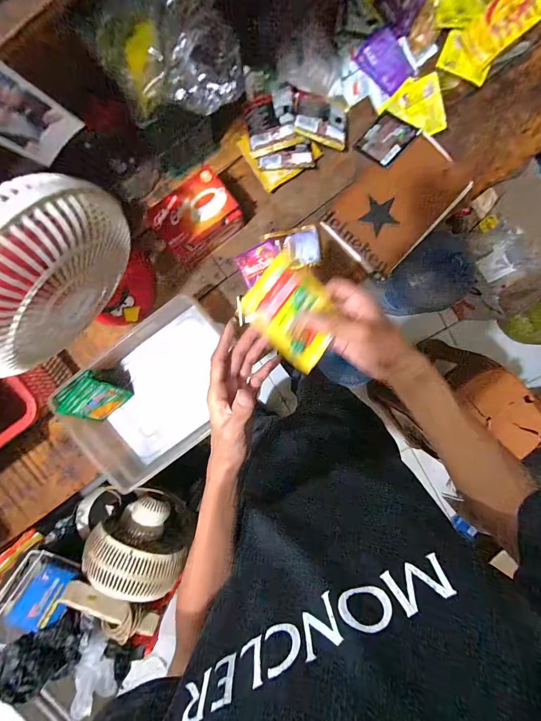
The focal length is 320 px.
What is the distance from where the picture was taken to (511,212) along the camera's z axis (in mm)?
1234

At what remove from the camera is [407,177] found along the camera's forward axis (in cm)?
50.5

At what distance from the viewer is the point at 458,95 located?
0.511 meters

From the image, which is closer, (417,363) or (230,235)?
(417,363)

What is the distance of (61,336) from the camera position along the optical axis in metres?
0.360

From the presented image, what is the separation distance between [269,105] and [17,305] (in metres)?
0.477

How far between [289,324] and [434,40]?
552mm

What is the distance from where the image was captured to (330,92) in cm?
51.7

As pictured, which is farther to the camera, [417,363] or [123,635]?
[123,635]

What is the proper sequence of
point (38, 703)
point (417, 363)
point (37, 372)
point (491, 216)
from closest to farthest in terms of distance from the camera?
point (417, 363), point (37, 372), point (38, 703), point (491, 216)

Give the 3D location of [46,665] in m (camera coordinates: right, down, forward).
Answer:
(-0.470, 0.639, 0.669)

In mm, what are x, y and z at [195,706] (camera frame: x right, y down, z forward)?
(-53, 243, 224)

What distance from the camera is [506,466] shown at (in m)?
0.334

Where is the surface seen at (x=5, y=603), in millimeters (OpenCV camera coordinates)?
(-559, 512, 673)

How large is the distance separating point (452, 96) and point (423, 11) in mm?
122

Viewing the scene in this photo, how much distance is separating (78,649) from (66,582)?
0.452 ft

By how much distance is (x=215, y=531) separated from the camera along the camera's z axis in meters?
0.363

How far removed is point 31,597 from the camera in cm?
69.2

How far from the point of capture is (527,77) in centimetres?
51.0

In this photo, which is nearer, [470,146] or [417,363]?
[417,363]

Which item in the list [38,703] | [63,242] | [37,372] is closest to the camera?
[63,242]

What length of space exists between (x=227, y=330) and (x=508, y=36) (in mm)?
604

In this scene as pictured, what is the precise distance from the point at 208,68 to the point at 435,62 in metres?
0.410
